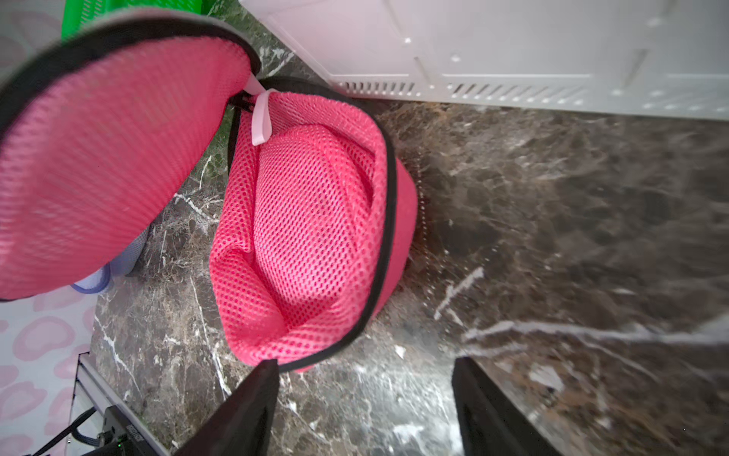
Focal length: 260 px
Teleop check — nudging the hand 4.4 cm forward, would it still be short of the laundry bag @ 69,174?
[1] Yes
[2] No
2
Give the two-axis move, ignoring depth, that centers the gripper on the laundry bag @ 69,174.
[1] right: 11.3 cm, down: 6.2 cm
[2] left: 11.3 cm, up: 6.2 cm
[3] right: 11.3 cm, up: 6.2 cm
[4] left: 11.3 cm, down: 6.2 cm
2
